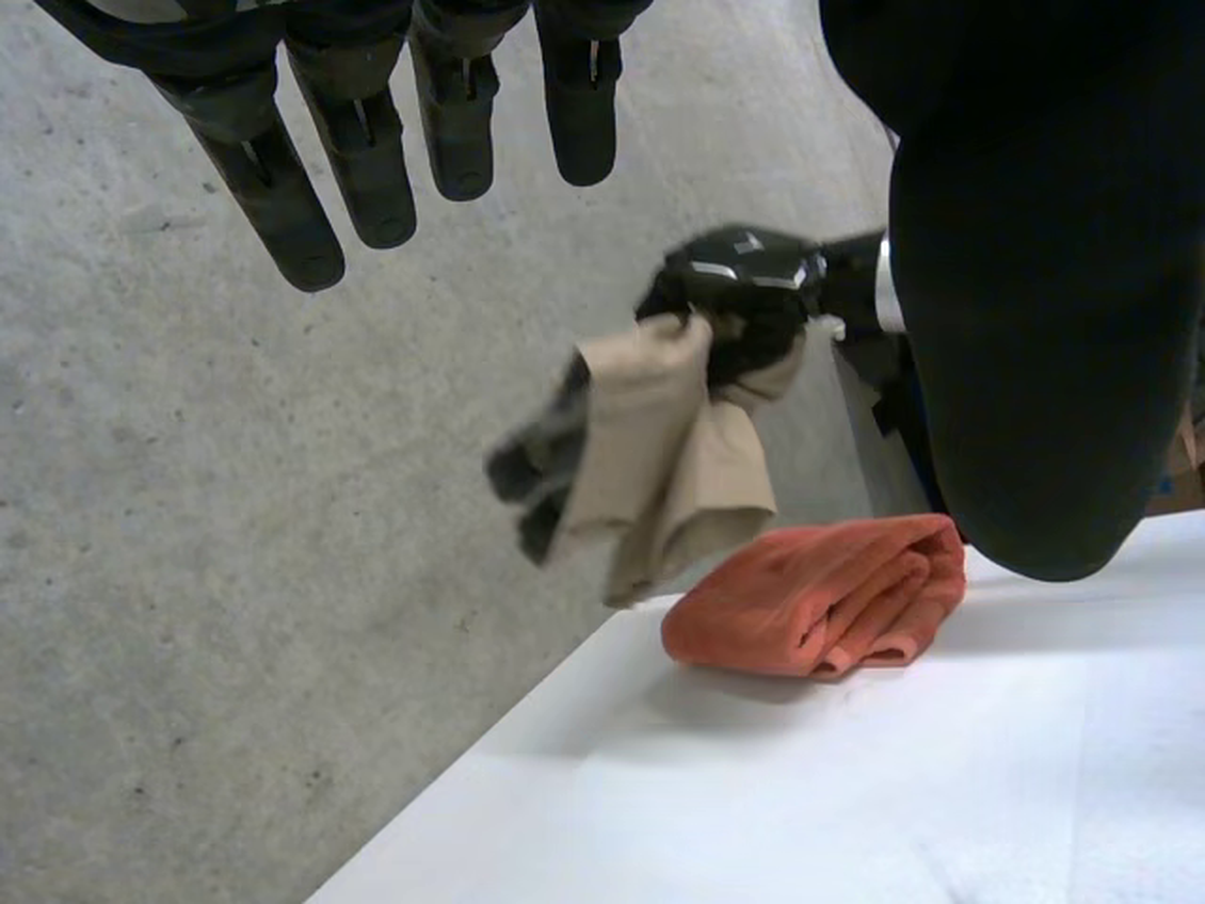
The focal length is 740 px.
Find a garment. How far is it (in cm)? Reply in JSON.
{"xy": [814, 601], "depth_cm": 55.4}
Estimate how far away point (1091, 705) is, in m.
0.42
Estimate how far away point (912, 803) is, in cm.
41.1
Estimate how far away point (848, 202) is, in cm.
201.2
